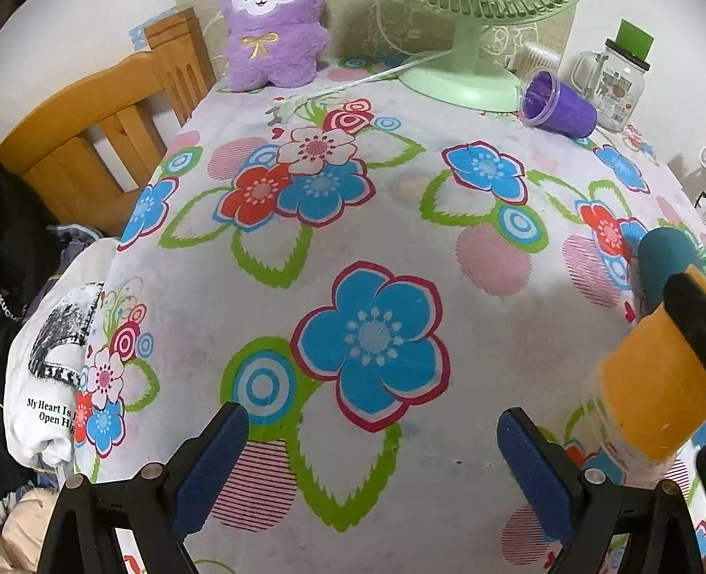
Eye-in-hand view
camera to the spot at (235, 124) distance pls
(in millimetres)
Approx. 298mm.
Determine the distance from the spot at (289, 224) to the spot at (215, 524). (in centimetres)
Approx. 19.6cm.
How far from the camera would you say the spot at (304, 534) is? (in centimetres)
Approx. 11.9cm.
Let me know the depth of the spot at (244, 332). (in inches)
Approx. 6.9in.
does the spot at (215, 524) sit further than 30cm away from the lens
No.
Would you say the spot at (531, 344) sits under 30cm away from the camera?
Yes.
